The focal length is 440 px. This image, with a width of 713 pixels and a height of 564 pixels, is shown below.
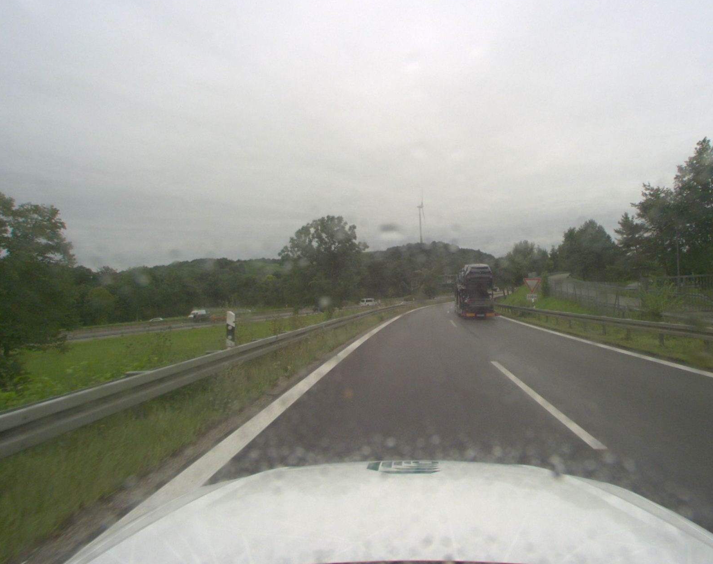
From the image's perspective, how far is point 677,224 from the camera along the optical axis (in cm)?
3574

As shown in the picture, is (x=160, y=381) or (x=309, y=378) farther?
(x=309, y=378)

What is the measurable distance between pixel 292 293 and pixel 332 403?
155 feet

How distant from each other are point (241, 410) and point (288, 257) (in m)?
47.6

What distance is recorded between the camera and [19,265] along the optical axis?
28.8 metres

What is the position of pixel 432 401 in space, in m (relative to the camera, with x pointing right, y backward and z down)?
(1.15, -6.34, 1.74)

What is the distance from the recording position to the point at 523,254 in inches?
1151

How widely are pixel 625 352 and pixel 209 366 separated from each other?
34.7ft

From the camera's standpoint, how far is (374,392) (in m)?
7.07

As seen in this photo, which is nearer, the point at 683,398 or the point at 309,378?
the point at 683,398

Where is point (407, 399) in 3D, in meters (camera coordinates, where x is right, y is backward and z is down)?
(0.79, -6.47, 1.74)

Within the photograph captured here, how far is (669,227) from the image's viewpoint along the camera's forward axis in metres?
36.0

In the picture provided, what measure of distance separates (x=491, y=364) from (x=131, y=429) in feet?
23.7

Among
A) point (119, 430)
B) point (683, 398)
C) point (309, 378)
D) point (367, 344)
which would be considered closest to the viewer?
point (119, 430)

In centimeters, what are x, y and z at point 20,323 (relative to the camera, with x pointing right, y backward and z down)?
(-2110, -2989, 266)

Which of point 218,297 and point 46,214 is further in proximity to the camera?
point 46,214

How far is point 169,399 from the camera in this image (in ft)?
20.3

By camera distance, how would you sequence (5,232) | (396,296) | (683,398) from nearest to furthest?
(683,398) → (5,232) → (396,296)

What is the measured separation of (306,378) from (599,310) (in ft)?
74.6

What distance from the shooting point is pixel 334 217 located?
54243 mm

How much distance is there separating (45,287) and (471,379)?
107ft

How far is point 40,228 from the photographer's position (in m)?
30.8

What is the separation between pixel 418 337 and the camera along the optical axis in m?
16.2
